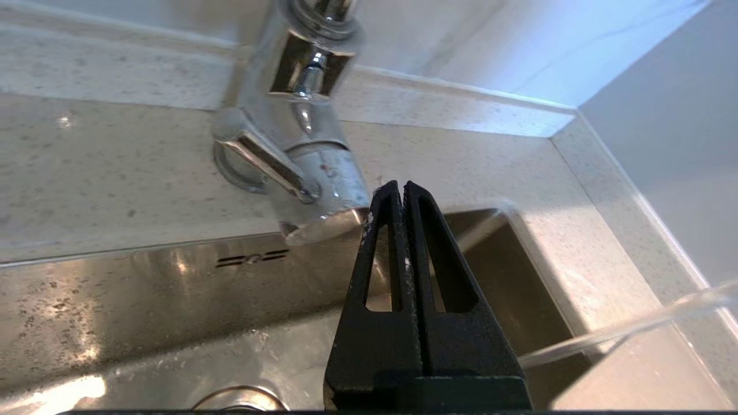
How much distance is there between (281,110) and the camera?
0.196 metres

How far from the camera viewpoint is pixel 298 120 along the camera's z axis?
0.193 metres
